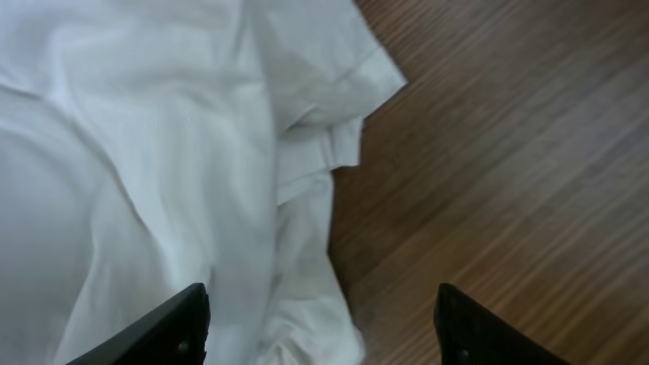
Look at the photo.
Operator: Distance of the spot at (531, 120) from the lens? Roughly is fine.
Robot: Approx. 17 centimetres
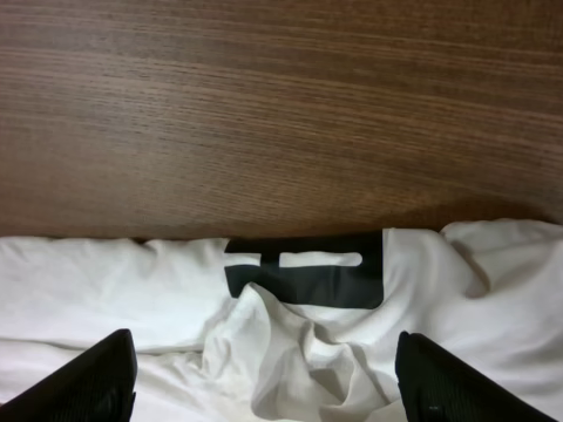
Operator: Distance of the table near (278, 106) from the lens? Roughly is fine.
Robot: Approx. 21 centimetres
